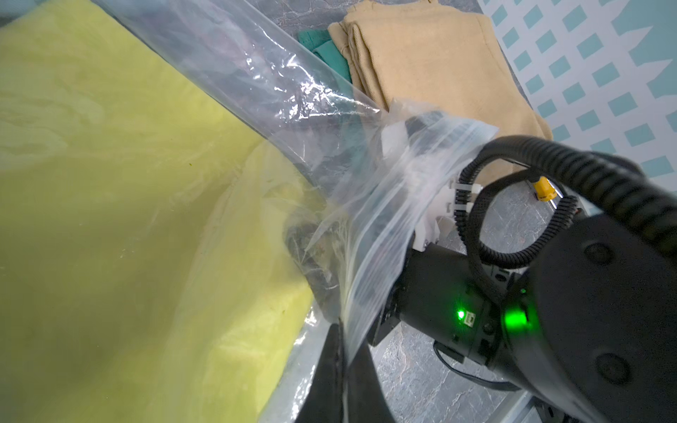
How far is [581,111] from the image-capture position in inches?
19.22

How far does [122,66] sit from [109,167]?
0.235 ft

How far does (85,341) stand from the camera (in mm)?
140

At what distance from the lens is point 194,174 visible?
0.180 m

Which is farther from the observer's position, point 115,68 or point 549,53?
point 549,53

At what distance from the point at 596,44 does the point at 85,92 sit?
74.9cm

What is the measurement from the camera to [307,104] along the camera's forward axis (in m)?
0.246

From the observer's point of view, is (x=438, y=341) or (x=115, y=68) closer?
(x=438, y=341)

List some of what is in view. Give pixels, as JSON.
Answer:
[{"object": "vacuum bag", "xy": [256, 73]}]

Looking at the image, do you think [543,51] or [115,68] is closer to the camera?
[115,68]

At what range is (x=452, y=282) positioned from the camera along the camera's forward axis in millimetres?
135

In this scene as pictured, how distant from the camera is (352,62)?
0.266 metres

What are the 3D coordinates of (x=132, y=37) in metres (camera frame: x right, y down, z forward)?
(-0.157, -0.118, 0.177)

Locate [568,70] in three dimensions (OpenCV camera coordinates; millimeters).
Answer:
(473, -263, 490)

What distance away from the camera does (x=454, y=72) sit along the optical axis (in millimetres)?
304

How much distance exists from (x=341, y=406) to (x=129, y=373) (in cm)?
16.5

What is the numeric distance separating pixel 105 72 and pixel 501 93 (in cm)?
42.9

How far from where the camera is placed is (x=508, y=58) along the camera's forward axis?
578mm
